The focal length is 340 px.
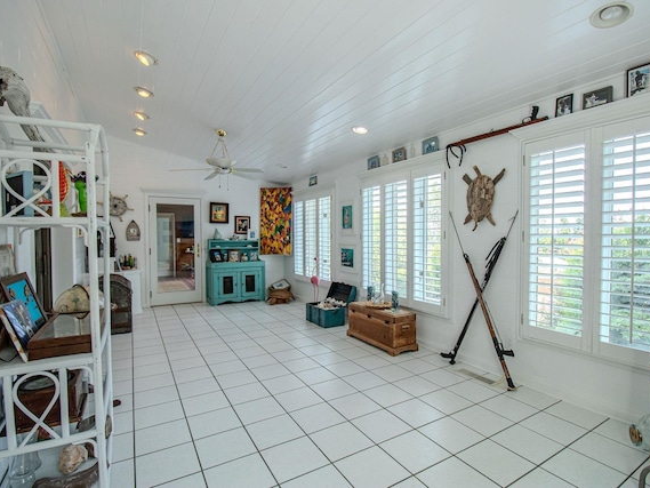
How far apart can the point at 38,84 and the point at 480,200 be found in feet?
13.0

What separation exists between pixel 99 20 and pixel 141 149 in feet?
13.7

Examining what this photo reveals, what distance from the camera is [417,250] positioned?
4125mm

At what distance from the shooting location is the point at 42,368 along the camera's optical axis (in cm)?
143

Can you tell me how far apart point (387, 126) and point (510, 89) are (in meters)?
1.30

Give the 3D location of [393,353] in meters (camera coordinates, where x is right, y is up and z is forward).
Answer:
(0.79, -1.25, 3.85)

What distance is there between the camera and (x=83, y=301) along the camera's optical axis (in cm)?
221

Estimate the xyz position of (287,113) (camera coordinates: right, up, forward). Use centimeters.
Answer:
(-41, 143, 375)

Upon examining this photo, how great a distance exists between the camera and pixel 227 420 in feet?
8.50

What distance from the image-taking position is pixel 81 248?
487 cm

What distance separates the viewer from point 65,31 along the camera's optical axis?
9.66 feet

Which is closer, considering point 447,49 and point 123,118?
point 447,49

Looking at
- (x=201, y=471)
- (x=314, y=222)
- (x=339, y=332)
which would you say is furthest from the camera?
(x=314, y=222)

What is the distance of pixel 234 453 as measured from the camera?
220 cm

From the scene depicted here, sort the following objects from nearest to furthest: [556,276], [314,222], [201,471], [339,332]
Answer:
1. [201,471]
2. [556,276]
3. [339,332]
4. [314,222]

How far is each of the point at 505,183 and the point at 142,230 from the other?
6.23 metres

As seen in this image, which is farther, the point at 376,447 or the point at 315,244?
the point at 315,244

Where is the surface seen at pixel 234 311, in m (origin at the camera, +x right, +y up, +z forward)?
(-1.65, -1.24, 6.31)

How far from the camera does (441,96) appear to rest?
9.71ft

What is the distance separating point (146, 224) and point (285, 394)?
16.6ft

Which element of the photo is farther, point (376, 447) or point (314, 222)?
point (314, 222)

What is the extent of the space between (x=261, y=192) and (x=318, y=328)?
3646 millimetres

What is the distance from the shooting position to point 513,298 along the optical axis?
3.11m
